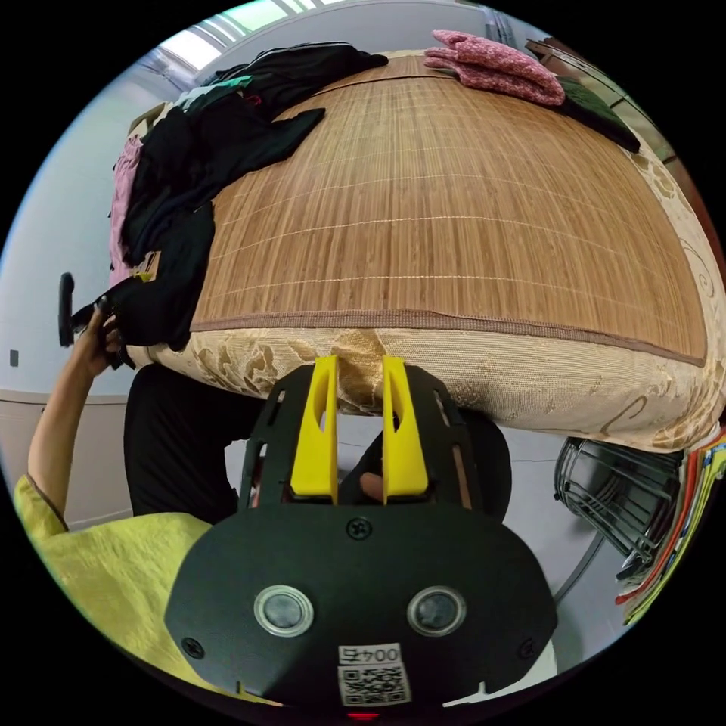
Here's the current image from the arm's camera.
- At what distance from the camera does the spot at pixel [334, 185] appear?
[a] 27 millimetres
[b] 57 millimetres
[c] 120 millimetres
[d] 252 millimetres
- [d] 252 millimetres
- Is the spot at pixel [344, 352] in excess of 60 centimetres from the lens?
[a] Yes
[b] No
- [b] No
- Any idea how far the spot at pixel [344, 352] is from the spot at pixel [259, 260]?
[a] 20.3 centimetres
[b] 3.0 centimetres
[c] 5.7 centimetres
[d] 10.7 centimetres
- [a] 20.3 centimetres
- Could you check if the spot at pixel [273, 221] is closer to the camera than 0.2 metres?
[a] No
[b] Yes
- [a] No
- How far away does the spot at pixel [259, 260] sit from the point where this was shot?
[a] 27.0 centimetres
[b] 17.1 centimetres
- [a] 27.0 centimetres
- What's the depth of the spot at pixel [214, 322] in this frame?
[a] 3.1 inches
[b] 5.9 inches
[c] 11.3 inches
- [c] 11.3 inches
